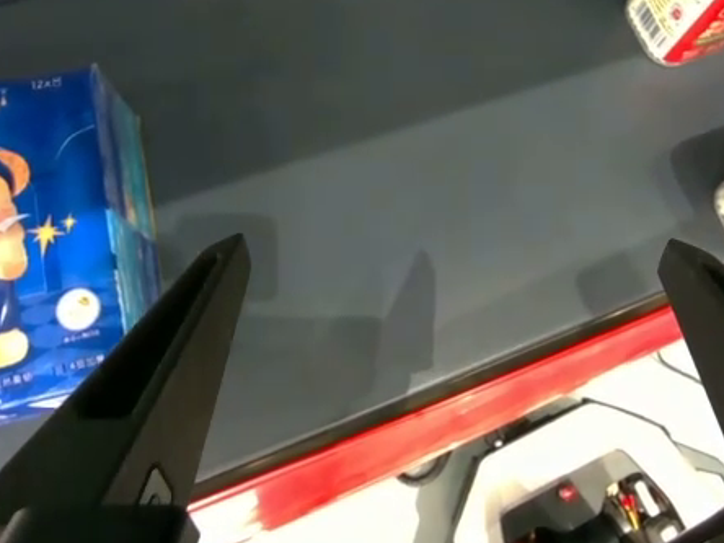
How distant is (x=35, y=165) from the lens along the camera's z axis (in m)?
0.247

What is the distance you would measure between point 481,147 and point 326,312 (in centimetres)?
12.8

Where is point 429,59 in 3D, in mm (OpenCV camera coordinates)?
(41, -126, 318)

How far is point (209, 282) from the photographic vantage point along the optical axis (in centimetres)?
11.2

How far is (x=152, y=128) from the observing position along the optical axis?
311 millimetres

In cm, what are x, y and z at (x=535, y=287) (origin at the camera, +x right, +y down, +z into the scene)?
(9.4, 0.9, 28.2)

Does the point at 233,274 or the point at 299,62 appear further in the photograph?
the point at 299,62

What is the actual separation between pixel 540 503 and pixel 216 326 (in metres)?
0.979

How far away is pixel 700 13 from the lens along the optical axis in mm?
269

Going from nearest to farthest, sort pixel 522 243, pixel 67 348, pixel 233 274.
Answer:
pixel 233 274 → pixel 67 348 → pixel 522 243

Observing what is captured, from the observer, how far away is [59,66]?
32.2 cm

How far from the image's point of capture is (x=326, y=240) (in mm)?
291

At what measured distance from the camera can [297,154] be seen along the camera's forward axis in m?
0.304

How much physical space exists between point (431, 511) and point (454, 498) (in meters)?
0.058

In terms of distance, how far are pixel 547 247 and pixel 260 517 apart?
20.3cm

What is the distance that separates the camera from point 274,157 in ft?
0.998

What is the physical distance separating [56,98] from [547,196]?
0.247 metres

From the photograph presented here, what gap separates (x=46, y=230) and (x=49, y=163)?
3.1 cm

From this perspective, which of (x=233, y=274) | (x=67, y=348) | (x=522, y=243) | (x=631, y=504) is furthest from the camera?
(x=631, y=504)

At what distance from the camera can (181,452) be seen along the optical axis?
3.78 inches

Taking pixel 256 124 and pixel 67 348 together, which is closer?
pixel 67 348

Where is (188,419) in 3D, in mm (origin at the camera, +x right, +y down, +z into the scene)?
(-30, 26, 98)
